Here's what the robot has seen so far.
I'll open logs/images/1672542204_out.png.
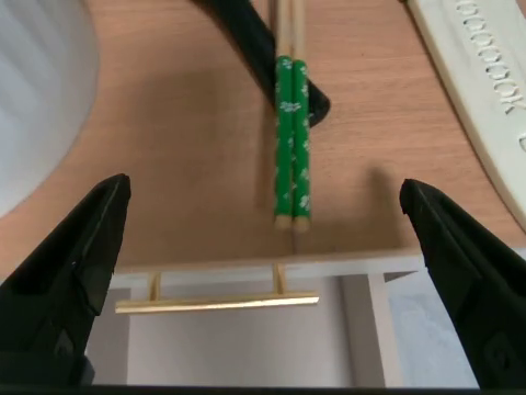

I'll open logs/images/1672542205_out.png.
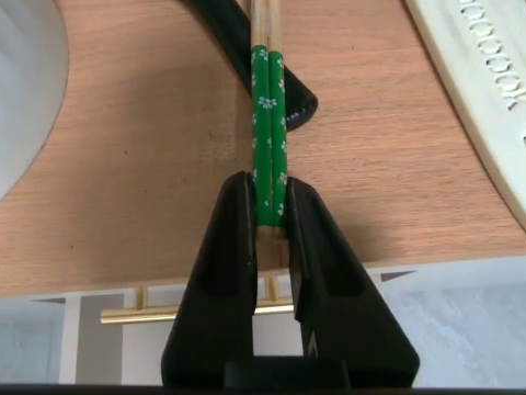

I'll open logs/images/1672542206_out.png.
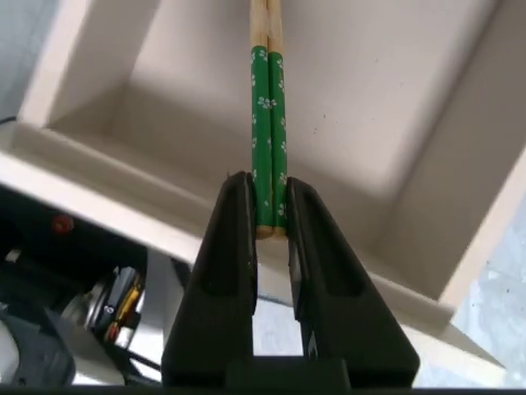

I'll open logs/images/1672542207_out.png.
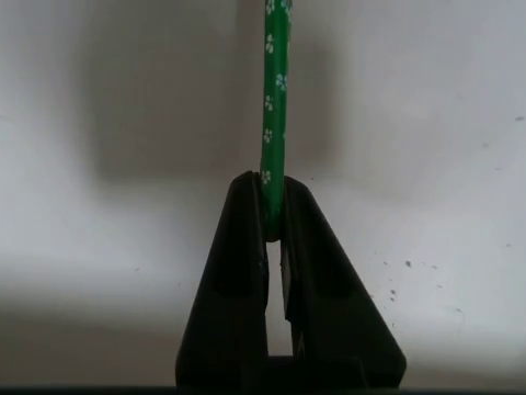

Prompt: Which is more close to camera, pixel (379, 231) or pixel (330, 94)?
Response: Pixel (330, 94)

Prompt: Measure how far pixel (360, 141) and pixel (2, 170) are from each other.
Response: 6.0 inches

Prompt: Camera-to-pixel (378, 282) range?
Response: 7.3 inches

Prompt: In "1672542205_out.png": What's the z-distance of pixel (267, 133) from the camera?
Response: 5.2 inches

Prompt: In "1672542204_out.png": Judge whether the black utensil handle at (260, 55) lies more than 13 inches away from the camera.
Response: No

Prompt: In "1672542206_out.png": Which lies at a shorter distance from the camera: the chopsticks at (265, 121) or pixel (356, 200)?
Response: The chopsticks at (265, 121)

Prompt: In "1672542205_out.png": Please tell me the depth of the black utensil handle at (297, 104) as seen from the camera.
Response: 5.8 inches

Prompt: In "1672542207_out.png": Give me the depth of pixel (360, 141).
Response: 6.5 inches

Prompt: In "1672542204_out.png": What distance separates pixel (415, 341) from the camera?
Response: 33.2 inches

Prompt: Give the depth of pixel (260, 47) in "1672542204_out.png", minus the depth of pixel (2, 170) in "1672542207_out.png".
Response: 1.4 inches

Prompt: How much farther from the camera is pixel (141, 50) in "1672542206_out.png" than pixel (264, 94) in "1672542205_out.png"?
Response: 9.0 inches

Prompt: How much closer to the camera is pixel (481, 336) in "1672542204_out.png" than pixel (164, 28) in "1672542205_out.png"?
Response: 3.2 inches

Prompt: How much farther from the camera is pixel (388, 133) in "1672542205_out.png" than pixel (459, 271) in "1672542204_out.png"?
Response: 2.5 inches

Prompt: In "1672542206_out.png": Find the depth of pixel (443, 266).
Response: 11.8 inches

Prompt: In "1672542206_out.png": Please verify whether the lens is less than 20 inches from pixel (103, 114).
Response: Yes

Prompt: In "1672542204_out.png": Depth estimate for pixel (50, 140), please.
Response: 5.8 inches

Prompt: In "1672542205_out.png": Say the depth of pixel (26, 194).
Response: 5.8 inches

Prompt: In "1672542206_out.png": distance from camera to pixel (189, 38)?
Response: 14.7 inches

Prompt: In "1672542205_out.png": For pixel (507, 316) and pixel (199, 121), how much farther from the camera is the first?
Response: 27.4 inches

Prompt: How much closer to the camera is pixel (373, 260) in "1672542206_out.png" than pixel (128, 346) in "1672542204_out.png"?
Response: 5.0 inches

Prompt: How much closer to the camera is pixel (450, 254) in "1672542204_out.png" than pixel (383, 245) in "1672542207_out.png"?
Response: 3.4 inches

